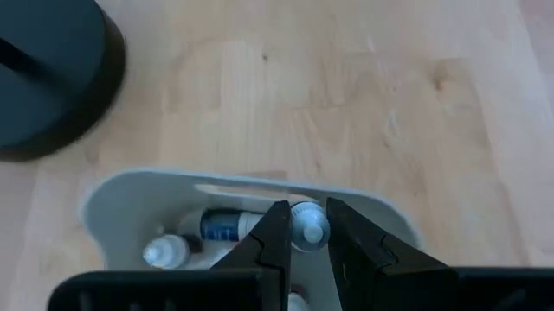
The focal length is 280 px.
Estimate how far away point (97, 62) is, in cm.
18.2
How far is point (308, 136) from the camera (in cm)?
18.5
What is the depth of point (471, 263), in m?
0.160
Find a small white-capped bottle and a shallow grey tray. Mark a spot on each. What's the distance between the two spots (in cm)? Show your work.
Small white-capped bottle: pixel (310, 223), depth ≈ 9.4 cm
Shallow grey tray: pixel (147, 202), depth ≈ 14.0 cm
Offset in the image plane ≈ 7.6 cm
Depth offset = 14.0 − 9.4 = 4.6 cm
Distance = √(offset in the image plane² + depth offset²) = √(7.6² + 4.6²) = 8.9 cm
